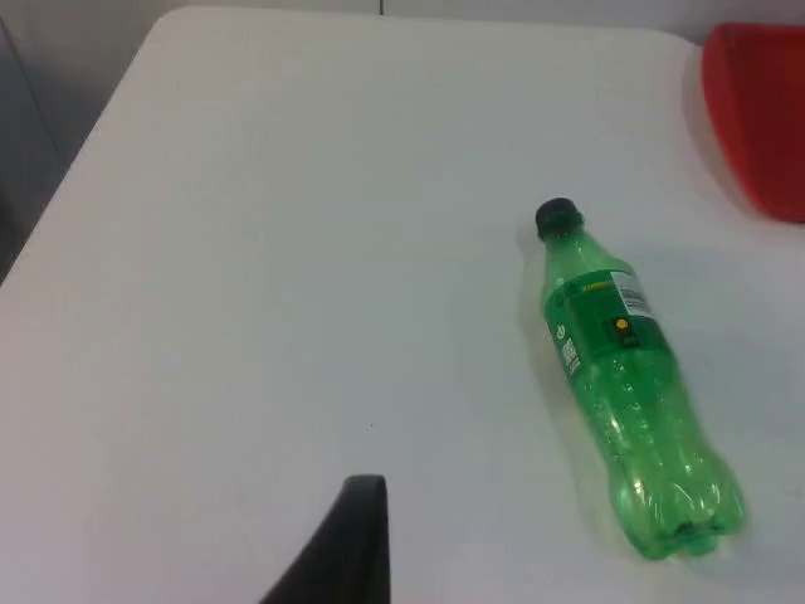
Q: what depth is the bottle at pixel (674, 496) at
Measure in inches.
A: 15.2
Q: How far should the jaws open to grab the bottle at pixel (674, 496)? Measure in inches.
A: 2.3
